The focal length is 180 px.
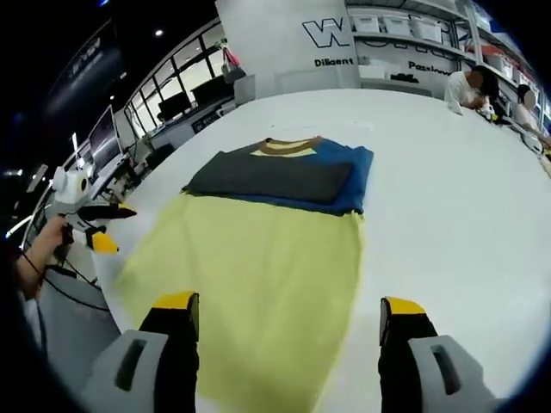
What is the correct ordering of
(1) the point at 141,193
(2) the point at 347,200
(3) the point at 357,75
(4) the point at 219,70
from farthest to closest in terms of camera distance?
(4) the point at 219,70 > (3) the point at 357,75 > (1) the point at 141,193 > (2) the point at 347,200

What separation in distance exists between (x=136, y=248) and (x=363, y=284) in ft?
1.243

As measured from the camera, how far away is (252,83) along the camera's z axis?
1.714 m

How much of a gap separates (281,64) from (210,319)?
9.023 feet

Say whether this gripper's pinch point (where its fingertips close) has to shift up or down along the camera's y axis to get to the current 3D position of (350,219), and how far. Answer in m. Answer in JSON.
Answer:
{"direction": "up", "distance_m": 0.050}

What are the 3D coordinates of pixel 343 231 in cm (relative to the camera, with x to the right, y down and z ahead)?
(6.2, 1.7, 18.6)

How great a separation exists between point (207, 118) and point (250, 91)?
0.643 meters

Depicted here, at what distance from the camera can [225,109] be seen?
1972 mm

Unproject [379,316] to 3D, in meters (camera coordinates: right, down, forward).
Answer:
(0.078, 0.084, 0.119)

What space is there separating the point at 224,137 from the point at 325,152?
1.279 ft

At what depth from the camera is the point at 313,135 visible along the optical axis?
37.1 cm

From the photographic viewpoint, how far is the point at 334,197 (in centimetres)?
21.7

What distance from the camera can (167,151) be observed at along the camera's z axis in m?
2.045

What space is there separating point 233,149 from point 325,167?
0.268 metres

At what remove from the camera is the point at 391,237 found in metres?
0.166

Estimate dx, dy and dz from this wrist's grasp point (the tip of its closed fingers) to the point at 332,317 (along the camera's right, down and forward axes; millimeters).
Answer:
(28, 30, 2)

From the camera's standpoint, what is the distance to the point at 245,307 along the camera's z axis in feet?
0.502

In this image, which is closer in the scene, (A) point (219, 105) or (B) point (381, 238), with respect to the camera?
(B) point (381, 238)

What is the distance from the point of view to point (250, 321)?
0.143 meters

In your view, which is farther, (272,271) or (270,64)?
(270,64)

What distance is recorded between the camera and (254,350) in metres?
0.122

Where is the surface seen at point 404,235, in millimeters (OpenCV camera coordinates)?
(126, 21, 163)

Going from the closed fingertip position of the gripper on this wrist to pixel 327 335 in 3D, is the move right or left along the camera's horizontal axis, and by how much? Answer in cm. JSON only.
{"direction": "right", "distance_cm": 2.3}

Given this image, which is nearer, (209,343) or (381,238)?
(209,343)

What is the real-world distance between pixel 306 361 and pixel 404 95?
97.9cm

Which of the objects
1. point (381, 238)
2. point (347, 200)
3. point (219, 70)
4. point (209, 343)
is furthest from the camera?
point (219, 70)

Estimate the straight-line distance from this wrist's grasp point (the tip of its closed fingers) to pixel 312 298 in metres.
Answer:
0.029
